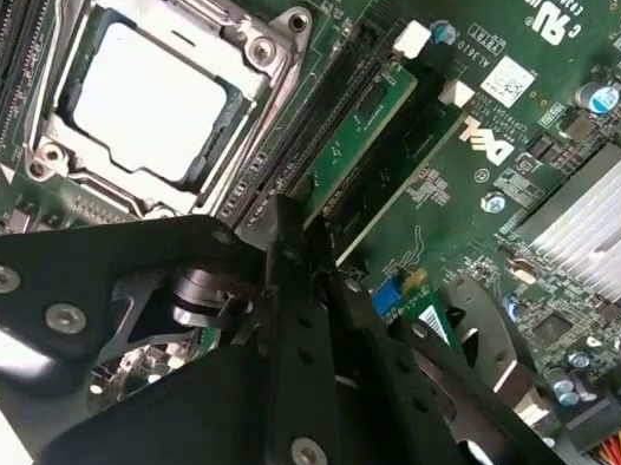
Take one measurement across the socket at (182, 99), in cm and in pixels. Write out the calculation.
Real span ~ 7.6 cm
Edges: (53, 52), (268, 131)
Span in pixels = sqrt((268 - 53)**2 + (131 - 52)**2) = 229 px
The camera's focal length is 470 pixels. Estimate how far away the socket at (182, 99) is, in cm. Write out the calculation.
Distance = focal length * real span / span in pixels = 470 * 7.6 / 229 = 15.6 cm
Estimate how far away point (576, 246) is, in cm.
16.0
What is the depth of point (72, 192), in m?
0.181
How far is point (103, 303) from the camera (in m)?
0.081
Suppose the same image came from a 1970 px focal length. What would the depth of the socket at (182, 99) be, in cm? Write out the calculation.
Distance = focal length * real span / span in pixels = 1970 * 7.6 / 229 = 65.4 cm
